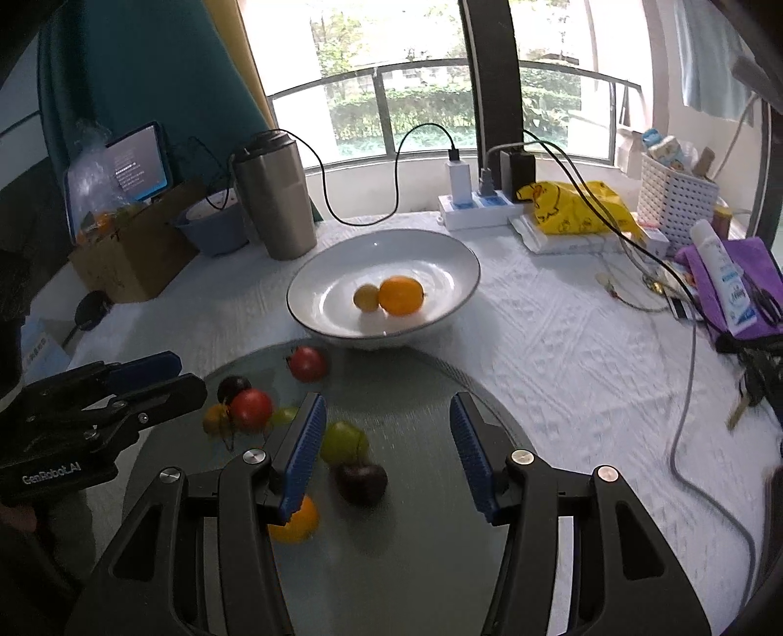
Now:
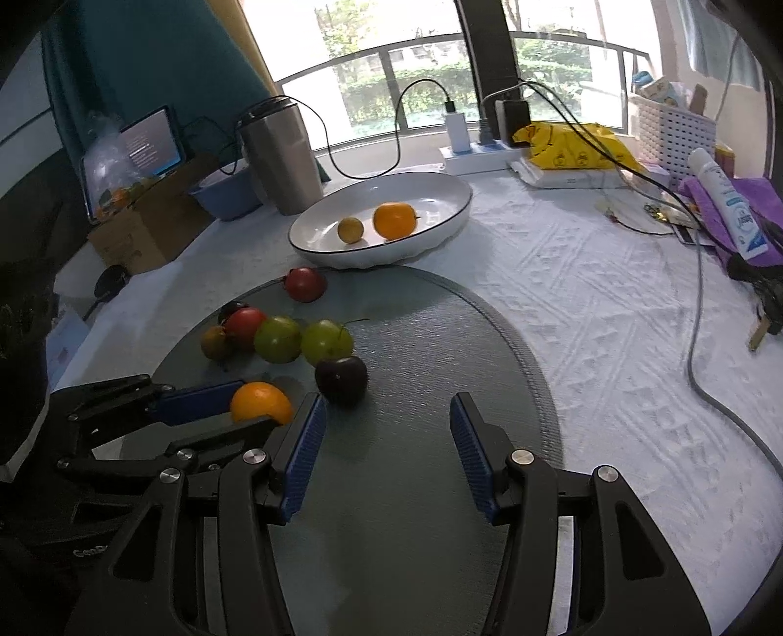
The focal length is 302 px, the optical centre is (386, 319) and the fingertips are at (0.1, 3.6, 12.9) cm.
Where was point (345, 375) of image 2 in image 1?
[367, 485]
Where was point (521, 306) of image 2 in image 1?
[526, 401]
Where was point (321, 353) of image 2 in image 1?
[339, 458]
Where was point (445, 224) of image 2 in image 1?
[456, 309]
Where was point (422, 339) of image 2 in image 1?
[433, 437]
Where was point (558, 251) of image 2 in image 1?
[561, 335]
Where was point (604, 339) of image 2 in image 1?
[600, 434]
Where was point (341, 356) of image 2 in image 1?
[361, 464]
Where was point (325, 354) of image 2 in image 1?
[344, 459]
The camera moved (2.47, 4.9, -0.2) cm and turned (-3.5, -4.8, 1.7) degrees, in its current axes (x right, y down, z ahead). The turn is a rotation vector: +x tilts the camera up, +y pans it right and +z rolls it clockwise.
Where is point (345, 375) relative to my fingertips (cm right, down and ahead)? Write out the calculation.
Same point in image 1: (367, 485)
Lens distortion: too large to triangulate
Depth by eye ≈ 14.5 cm
Right of the camera = (x − centre x) × depth ÷ focal length = (345 − 386) × 14.5 ÷ 302 = -2.0 cm
Down from the camera = (y − centre y) × depth ÷ focal length = (375 − 319) × 14.5 ÷ 302 = 2.7 cm
Offset = (right, down, depth) − fingertips = (-2.0, 2.7, 14.5) − (0.1, 3.6, 12.9) = (-2.1, -0.9, 1.6) cm
Between the fingers? no
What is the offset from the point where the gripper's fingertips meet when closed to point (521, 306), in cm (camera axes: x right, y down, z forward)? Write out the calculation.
Same point in image 1: (526, 401)
Lens distortion: too large to triangulate
Depth by eye ≈ 17.8 cm
Right of the camera ≈ 8.5 cm
Down from the camera ≈ -0.8 cm
Offset = (right, down, depth) − fingertips = (8.5, -0.8, 17.8) − (0.1, 3.6, 12.9) = (8.4, -4.4, 4.9) cm
Between the fingers? no
